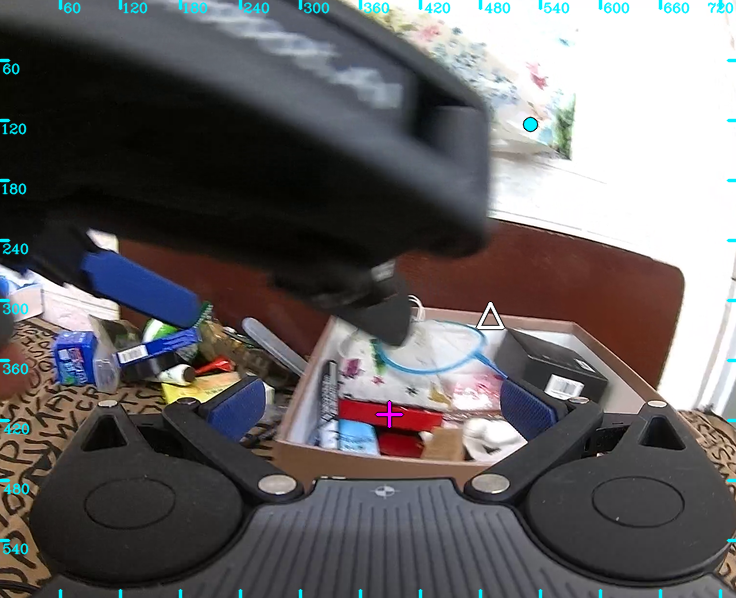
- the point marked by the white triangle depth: 0.423 m
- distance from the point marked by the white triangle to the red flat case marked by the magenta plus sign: 0.184 m
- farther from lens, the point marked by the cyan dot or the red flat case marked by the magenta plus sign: The point marked by the cyan dot
